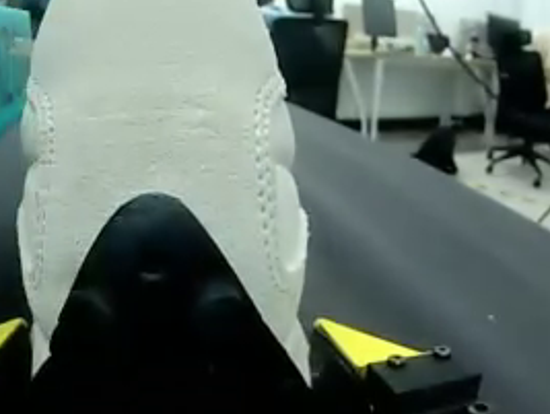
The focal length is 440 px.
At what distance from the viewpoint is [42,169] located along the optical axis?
0.072m

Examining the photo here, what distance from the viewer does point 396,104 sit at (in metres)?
3.786

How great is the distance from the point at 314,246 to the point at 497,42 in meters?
3.990

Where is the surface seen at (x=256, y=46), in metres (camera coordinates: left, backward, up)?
(0.003, -0.082, 0.032)

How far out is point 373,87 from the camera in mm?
3295

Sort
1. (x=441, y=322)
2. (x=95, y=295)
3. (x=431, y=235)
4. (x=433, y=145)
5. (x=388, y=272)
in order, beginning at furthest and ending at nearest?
(x=433, y=145), (x=431, y=235), (x=388, y=272), (x=441, y=322), (x=95, y=295)

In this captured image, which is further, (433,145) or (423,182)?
(433,145)

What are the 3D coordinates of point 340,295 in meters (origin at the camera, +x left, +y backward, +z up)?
(-0.029, -0.181, -0.037)

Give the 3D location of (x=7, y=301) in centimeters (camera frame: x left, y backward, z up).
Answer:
(10.9, -15.4, -4.3)

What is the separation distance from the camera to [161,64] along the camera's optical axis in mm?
74

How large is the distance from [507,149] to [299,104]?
72.75 inches

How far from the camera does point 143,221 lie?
2.51 inches

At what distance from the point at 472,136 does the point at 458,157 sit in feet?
2.710

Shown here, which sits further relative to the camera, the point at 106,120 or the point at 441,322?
the point at 441,322

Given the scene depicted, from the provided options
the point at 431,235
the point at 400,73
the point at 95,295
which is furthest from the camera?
the point at 400,73

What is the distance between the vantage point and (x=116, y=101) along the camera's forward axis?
72 mm

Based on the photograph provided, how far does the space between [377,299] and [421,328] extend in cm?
2.5

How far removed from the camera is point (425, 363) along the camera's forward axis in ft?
0.259

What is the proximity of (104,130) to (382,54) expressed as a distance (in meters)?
3.335

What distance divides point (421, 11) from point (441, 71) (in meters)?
0.590

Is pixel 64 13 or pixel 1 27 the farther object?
pixel 1 27

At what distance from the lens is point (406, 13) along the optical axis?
3.509 meters

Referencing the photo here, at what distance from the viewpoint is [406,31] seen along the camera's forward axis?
11.510ft
